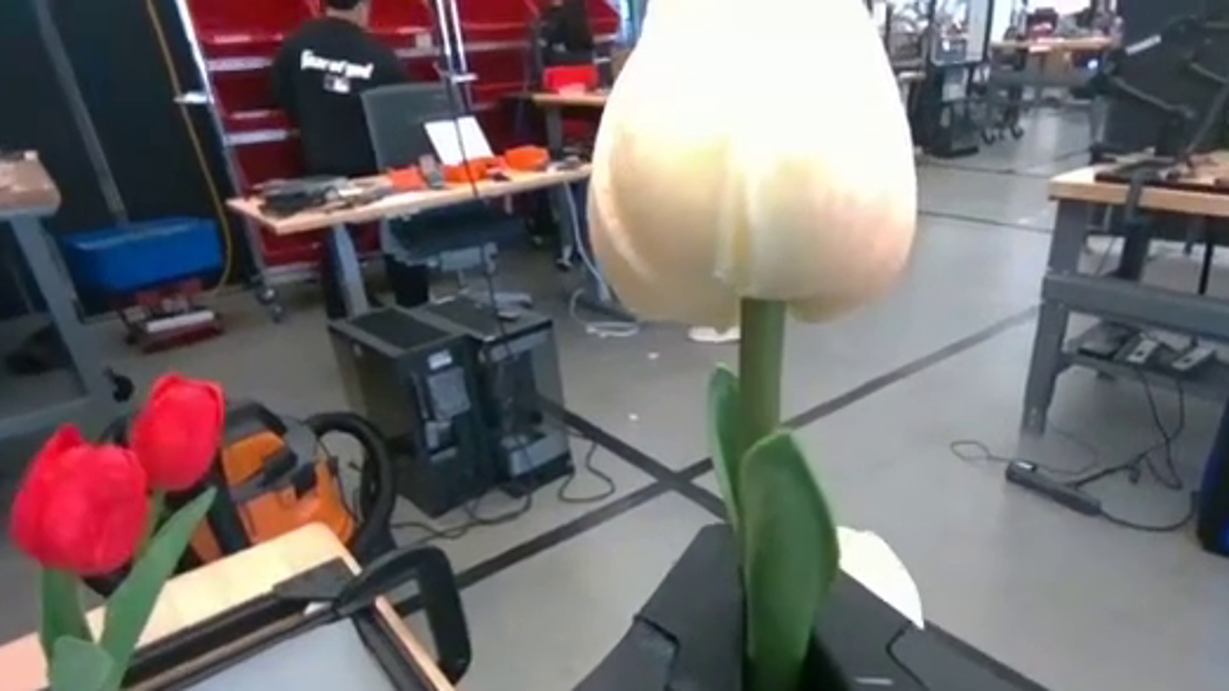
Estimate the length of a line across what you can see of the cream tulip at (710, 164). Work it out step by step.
Physical size ≈ 3.7 cm
Endpoints: (593, 164), (915, 164)
Size in pixels = 915 − 593 = 322 px
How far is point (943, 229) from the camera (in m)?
4.809
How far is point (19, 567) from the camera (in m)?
2.127
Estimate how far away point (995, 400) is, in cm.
276.6
